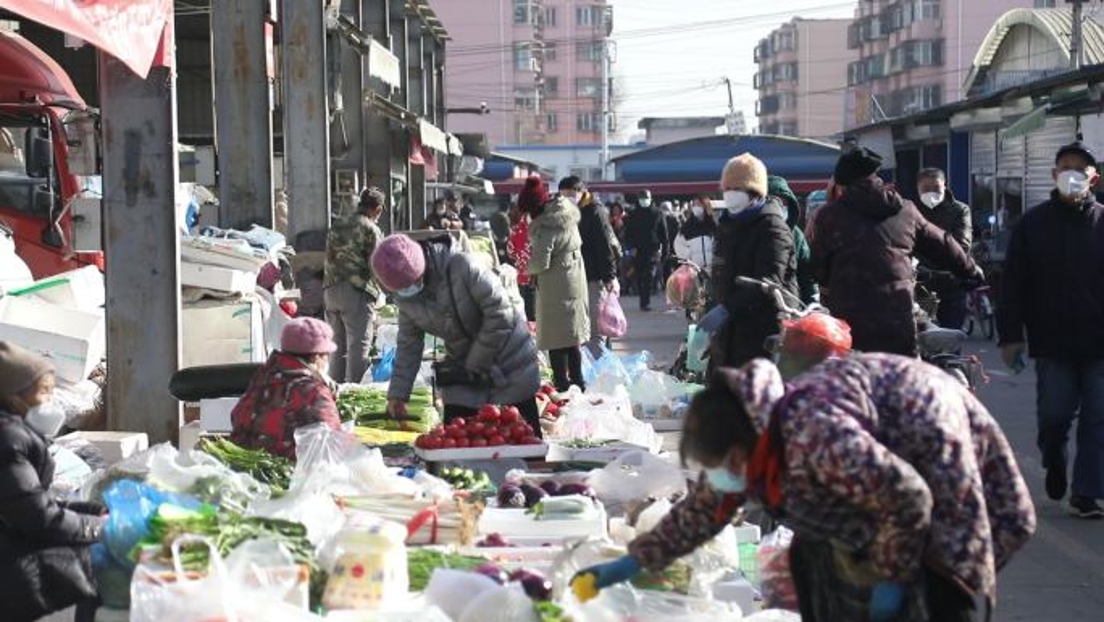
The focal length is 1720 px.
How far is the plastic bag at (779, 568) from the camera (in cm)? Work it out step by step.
Endpoints: (780, 526), (786, 610)
True size ≈ 28.1 cm
Size in pixels = sqrt((786 - 780)^2 + (610 - 526)^2) = 84 px
Depth = focal length * true size / size in pixels = 1720 * 28.1 / 84 = 575.4 cm
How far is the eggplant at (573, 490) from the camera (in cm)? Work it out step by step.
Endpoints: (553, 494), (593, 495)
True size ≈ 17.6 cm
Size in pixels = sqrt((593 - 553)^2 + (495 - 494)^2) = 40 px
Depth = focal length * true size / size in pixels = 1720 * 17.6 / 40 = 756.8 cm
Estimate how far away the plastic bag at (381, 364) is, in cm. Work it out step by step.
Endpoints: (387, 347), (379, 382)
True size ≈ 27.2 cm
Size in pixels = sqrt((387 - 379)^2 + (382 - 347)^2) = 36 px
Depth = focal length * true size / size in pixels = 1720 * 27.2 / 36 = 1299.6 cm
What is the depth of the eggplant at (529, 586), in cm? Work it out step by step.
Endpoints: (516, 569), (550, 599)
True size ≈ 15.3 cm
Size in pixels = sqrt((550 - 516)^2 + (599 - 569)^2) = 45 px
Depth = focal length * true size / size in pixels = 1720 * 15.3 / 45 = 584.8 cm
